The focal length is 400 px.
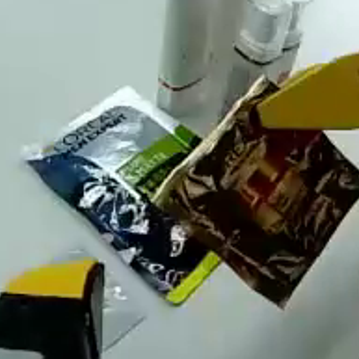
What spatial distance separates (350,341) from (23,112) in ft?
0.996

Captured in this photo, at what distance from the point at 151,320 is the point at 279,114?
15.1 centimetres

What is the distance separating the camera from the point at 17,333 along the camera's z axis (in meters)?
0.075

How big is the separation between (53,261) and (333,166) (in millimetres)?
179

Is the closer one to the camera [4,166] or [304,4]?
[304,4]

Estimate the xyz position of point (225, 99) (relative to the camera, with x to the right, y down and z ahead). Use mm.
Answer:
(36, -62, 300)

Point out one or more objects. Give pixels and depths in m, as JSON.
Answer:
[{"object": "brown sachet", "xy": [263, 188], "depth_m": 0.143}]

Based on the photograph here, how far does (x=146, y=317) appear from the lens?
0.227 m

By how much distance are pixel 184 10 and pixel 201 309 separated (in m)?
0.198

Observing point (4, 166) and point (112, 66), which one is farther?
point (112, 66)

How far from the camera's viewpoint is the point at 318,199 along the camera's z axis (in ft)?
0.473

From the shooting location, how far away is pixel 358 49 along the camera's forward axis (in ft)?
1.482

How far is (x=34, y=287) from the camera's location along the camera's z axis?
9.3cm

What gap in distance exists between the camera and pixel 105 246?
252 mm

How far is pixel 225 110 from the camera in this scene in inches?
12.09

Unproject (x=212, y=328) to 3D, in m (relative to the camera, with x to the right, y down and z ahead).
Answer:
(0.018, 0.091, 0.227)

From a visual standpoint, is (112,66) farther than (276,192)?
Yes

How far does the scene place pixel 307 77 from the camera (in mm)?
129
